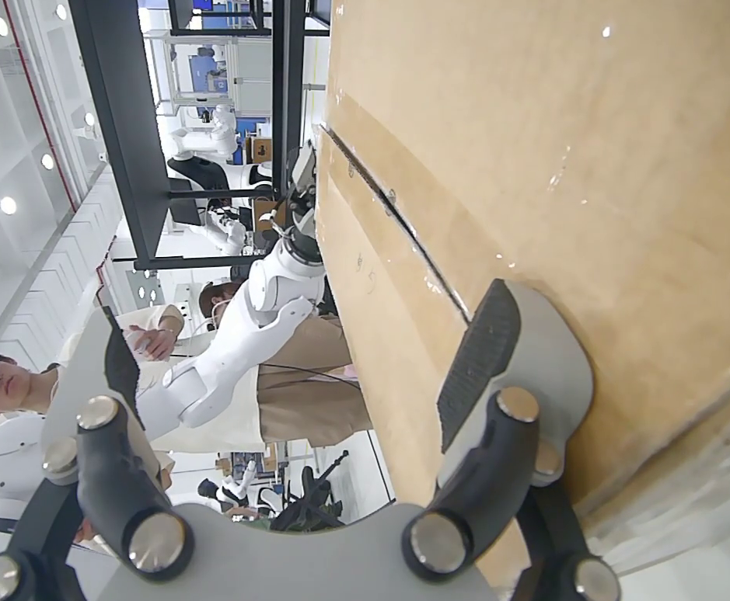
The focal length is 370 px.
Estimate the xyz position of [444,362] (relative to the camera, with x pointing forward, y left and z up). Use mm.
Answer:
(152, -29, -24)

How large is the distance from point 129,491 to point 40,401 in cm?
118.4

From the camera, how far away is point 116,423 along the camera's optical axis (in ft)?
0.228

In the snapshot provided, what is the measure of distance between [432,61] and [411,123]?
2.5 cm

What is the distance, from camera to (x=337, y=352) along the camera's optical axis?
103.2 cm

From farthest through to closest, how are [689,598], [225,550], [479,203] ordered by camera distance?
[689,598] > [479,203] > [225,550]

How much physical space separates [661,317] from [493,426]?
35 mm

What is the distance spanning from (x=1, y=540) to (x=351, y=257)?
0.484 meters

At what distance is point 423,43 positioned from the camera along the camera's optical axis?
0.130 meters

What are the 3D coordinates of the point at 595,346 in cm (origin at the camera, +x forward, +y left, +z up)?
(8.5, -4.7, -1.0)

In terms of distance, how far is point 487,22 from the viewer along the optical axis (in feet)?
0.326

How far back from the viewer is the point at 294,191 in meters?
0.397

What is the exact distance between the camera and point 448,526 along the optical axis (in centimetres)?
6.0

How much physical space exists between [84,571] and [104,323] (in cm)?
48.4

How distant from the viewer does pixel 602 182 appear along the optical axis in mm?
77

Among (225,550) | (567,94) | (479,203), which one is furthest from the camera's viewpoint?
(479,203)

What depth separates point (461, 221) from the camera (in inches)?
5.05

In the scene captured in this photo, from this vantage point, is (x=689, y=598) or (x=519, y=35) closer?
(x=519, y=35)

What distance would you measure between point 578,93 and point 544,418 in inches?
2.62

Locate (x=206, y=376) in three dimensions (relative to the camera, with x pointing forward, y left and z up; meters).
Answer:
(0.595, 0.259, -0.126)

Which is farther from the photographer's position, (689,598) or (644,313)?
(689,598)

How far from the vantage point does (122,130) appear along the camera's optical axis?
0.582 m

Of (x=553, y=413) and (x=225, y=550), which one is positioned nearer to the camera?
(x=225, y=550)
